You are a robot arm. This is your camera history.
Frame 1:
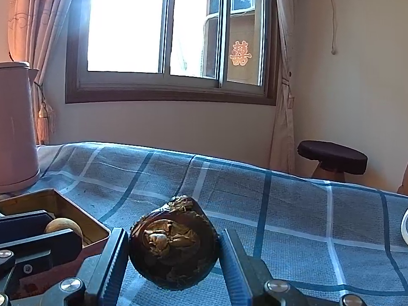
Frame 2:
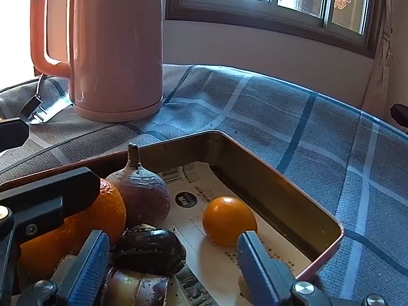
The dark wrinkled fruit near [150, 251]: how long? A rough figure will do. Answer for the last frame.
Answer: Approximately 4 centimetres.
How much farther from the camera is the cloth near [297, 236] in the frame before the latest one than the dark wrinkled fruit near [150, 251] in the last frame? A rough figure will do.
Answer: 18 centimetres.
